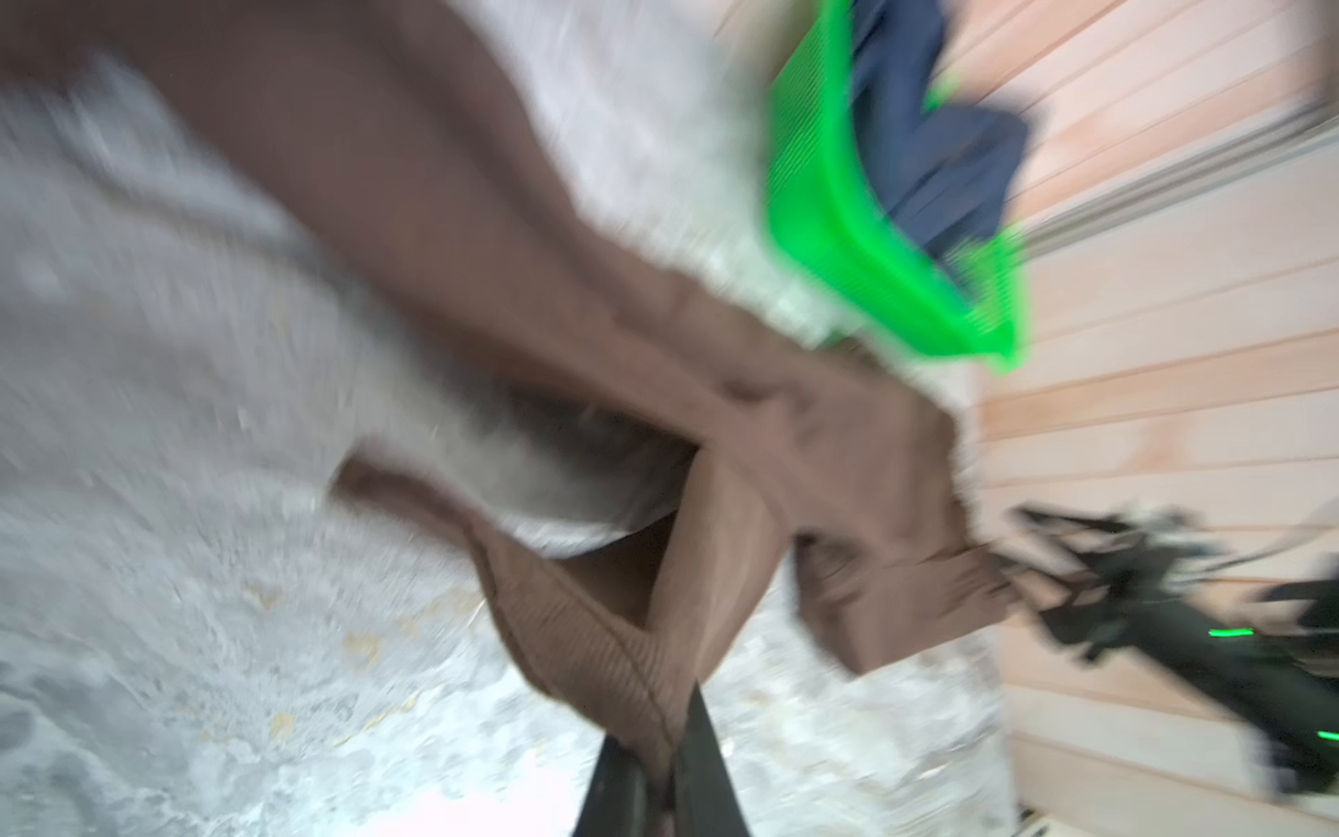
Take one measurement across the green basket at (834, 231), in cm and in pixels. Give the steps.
Actual size: about 31.9 cm
Opposite edges: (779, 76), (982, 355)
Size in the image = sqrt((982 - 779)^2 + (355 - 76)^2) = 345 px
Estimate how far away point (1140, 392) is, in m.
0.60
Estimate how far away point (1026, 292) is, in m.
0.72
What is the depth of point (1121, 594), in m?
0.35
